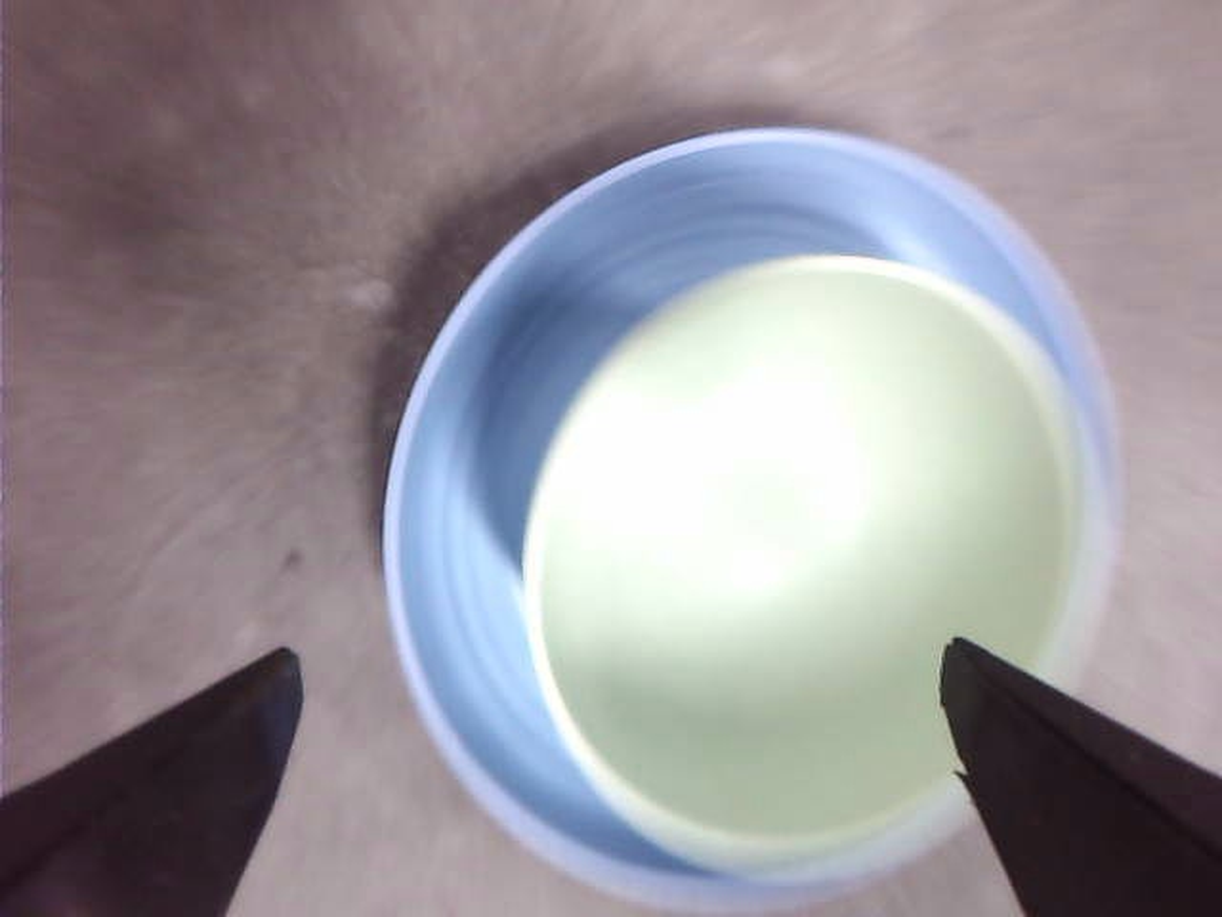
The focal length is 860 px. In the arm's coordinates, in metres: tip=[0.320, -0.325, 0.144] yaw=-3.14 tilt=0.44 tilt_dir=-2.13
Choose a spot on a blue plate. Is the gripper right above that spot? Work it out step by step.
Blue plate: pixel (697, 209)
Spot straight below the gripper: (552, 597)
Gap right in the image ≈ 0.044 m
Gap up in the image ≈ 0.097 m
Image right, in the arm's axes = (cos(yaw), sin(yaw)) = (cos(-3.14), sin(-3.14)) = (-1.000, -0.002)
Image up, in the arm's axes = (-sin(yaw), cos(yaw)) = (0.002, -1.000)
Move = gap right · image right + gap up · image up = 0.044 · (-1.000, -0.002) + 0.097 · (0.002, -1.000) = (-0.044, -0.097) m
New position = tip + move = (0.320, -0.325) + (-0.044, -0.097) = (0.276, -0.422) m
Distance to move = √((-0.044)² + (-0.097)²) = 0.107 m
Lined up (within 0.02 m)? 0.107 ≥ 0.02, so no
